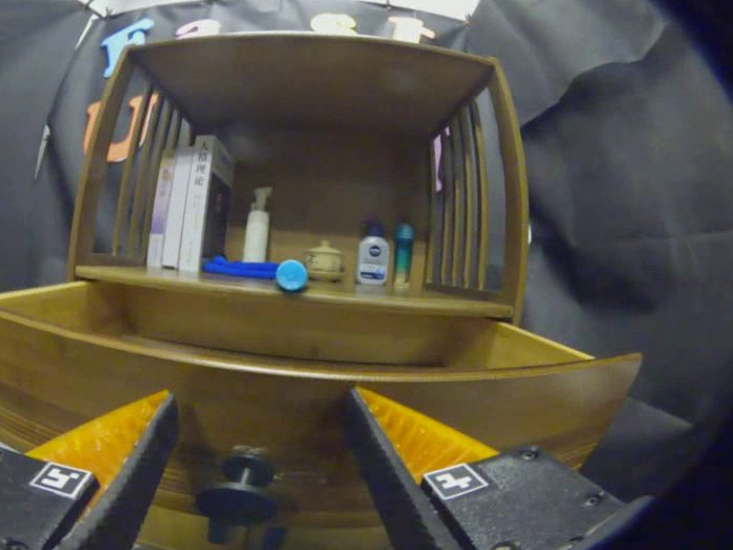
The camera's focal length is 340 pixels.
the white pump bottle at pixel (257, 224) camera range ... 0.612 metres
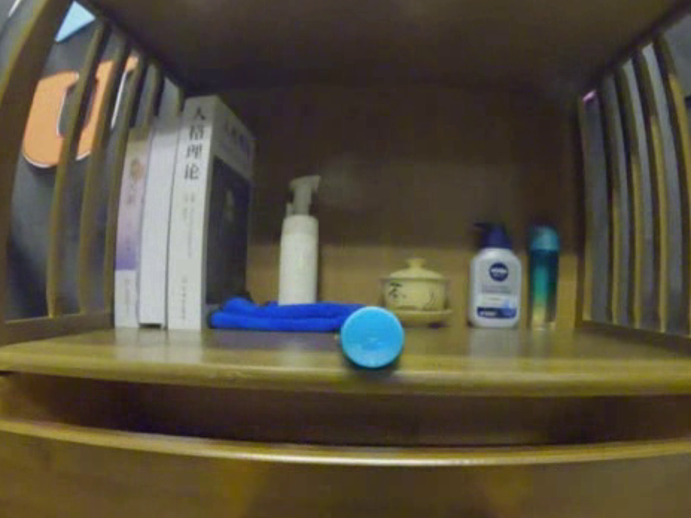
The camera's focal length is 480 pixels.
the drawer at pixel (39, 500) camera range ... 0.129 metres
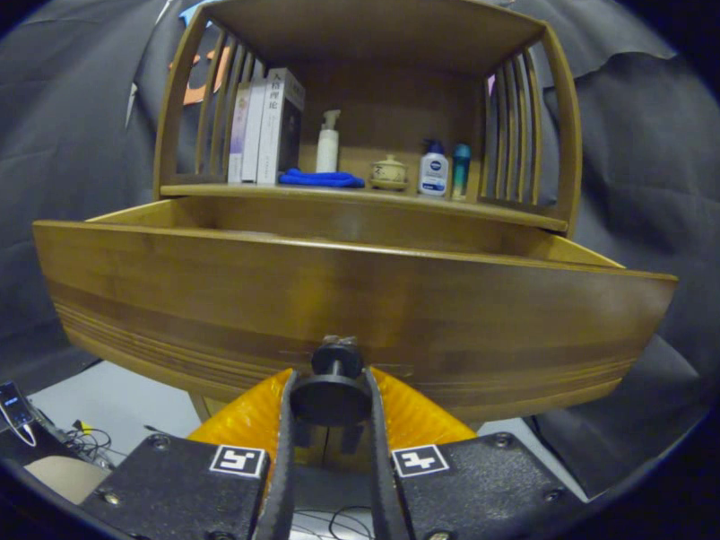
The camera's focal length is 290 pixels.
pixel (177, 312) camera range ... 0.137 metres
